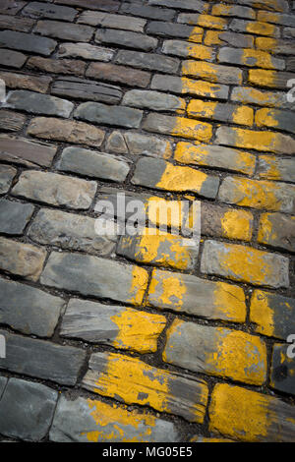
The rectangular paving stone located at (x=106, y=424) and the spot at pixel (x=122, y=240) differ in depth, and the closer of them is the rectangular paving stone located at (x=106, y=424).
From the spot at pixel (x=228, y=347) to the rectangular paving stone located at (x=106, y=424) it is 28 centimeters.
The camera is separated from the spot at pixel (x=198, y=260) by 77 centimeters.
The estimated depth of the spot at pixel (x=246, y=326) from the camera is 70 centimeters.
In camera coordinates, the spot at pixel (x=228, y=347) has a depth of 68 centimeters.
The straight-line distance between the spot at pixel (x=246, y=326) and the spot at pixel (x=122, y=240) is 34 centimeters.
